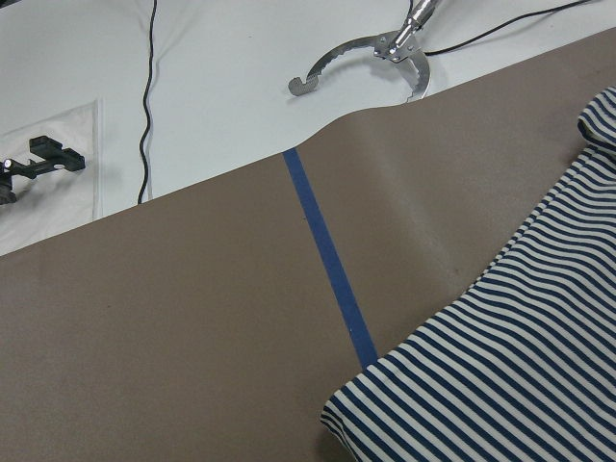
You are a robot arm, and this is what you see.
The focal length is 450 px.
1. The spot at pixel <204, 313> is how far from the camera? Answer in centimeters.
27.0 cm.
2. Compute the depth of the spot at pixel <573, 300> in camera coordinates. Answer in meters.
0.215 m.
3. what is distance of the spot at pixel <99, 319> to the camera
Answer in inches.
11.2 in.
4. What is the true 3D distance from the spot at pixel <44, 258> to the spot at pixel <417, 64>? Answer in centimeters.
39.1 cm.
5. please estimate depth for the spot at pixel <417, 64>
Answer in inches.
18.5 in.
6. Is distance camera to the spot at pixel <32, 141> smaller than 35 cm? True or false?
False.
